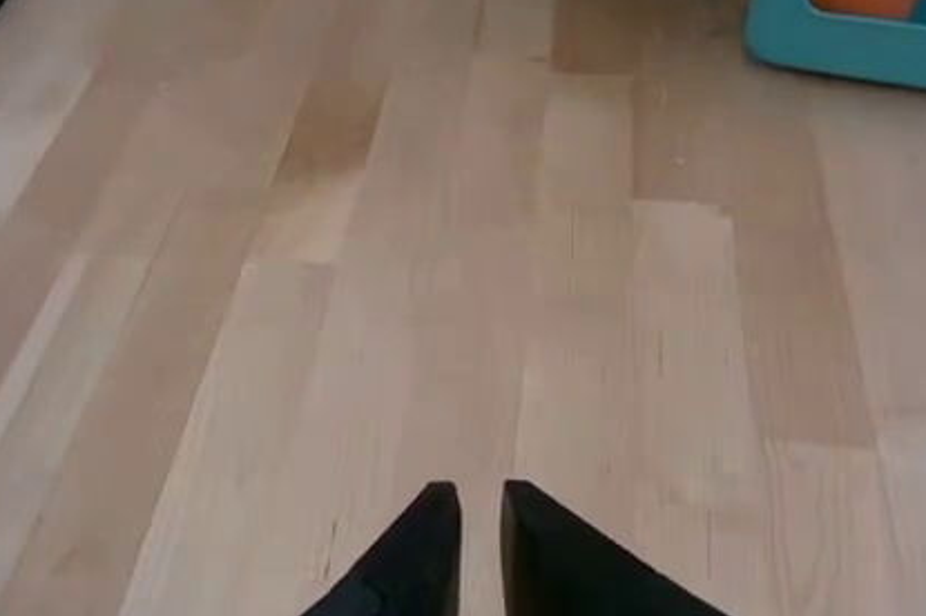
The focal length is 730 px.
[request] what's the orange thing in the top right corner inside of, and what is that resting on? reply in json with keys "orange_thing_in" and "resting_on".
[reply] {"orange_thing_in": "teal container", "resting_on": "wooden surface"}
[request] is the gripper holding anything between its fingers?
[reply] no, it's empty
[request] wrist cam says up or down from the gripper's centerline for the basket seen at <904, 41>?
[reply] up
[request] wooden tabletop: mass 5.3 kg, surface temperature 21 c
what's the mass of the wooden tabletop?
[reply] the wooden tabletop has a mass of 5.3 kg.
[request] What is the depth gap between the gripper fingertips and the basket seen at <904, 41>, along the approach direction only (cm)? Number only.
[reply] 29.4
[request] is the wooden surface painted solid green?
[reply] no, the wooden surface is a light, natural wood colour.
